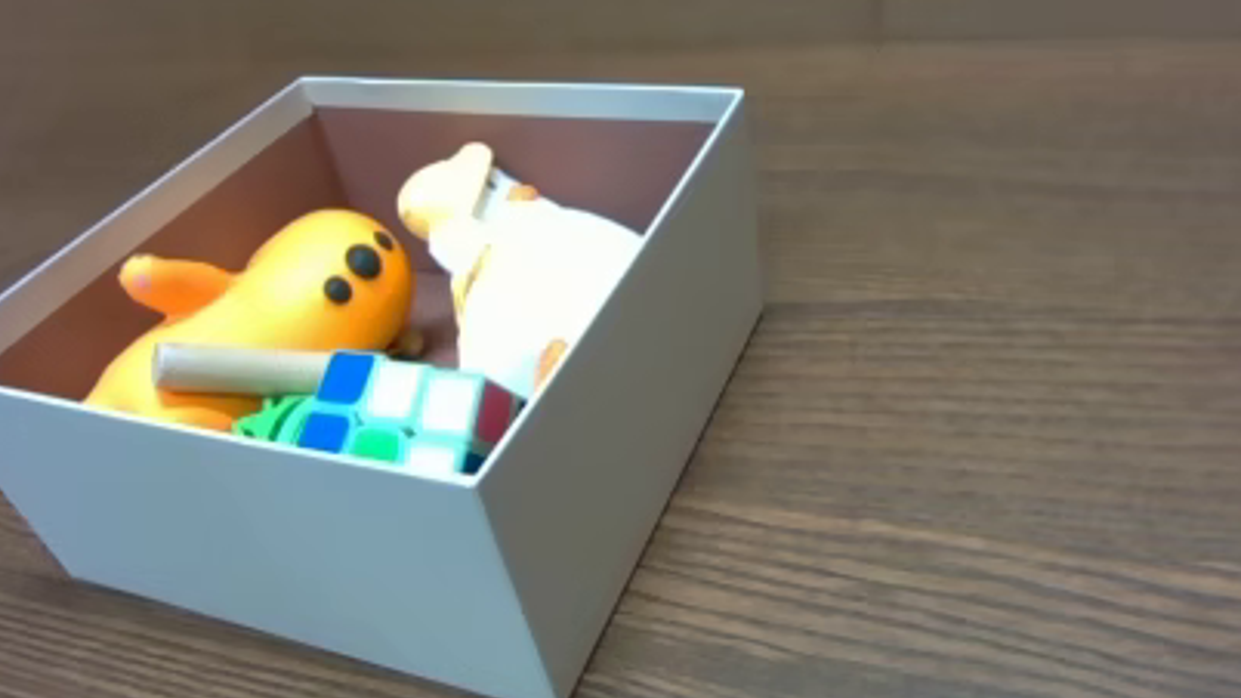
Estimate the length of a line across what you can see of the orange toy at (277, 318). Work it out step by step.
Real size ≈ 10.2 cm
Edges: (112, 361), (411, 285)
Size in the image = √((411 - 112)² + (361 - 285)²) = 309 px
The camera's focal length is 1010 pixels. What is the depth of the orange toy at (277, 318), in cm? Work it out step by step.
Distance = focal length × real size / size in the image = 1010 × 10.2 / 309 = 33.3 cm
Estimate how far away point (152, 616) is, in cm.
32.1
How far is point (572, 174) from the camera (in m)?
0.38
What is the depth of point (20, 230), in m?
0.55
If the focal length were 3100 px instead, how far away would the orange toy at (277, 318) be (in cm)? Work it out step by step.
Distance = focal length × real size / size in the image = 3100 × 10.2 / 309 = 102.3 cm
